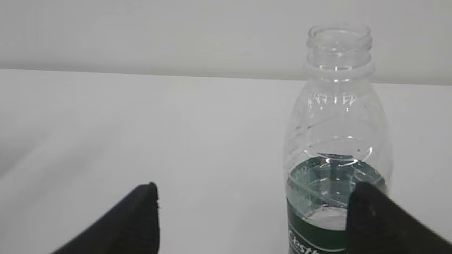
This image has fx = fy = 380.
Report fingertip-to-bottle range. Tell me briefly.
The gap is 8.1cm.
